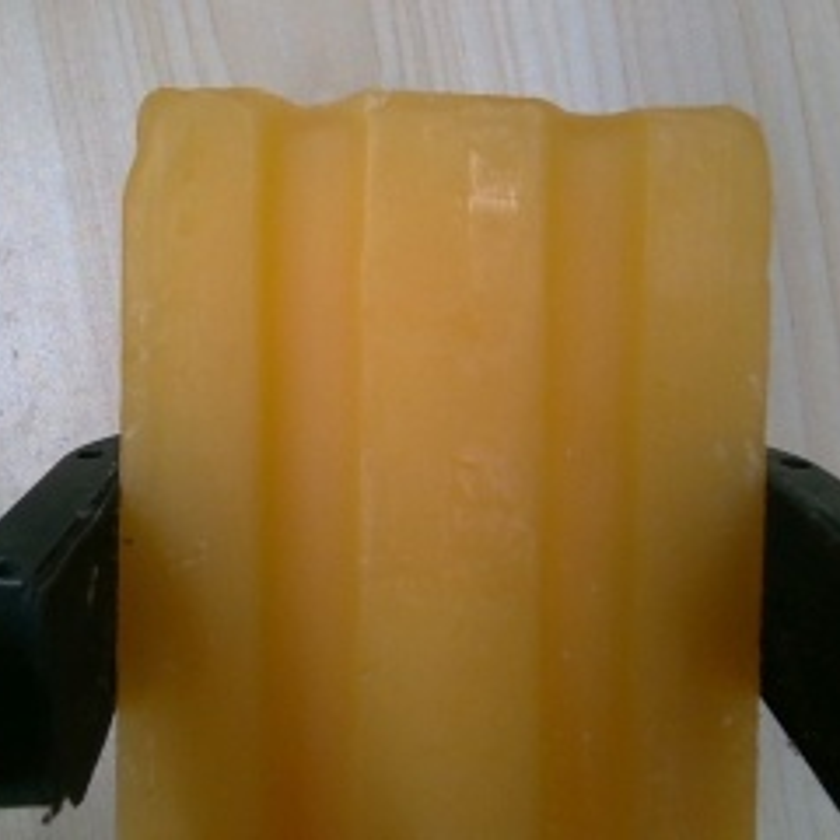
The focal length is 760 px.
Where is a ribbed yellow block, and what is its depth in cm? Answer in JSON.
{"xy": [446, 435], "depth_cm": 7.5}
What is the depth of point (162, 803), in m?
0.08
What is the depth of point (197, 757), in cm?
7.6
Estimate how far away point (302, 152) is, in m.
0.08
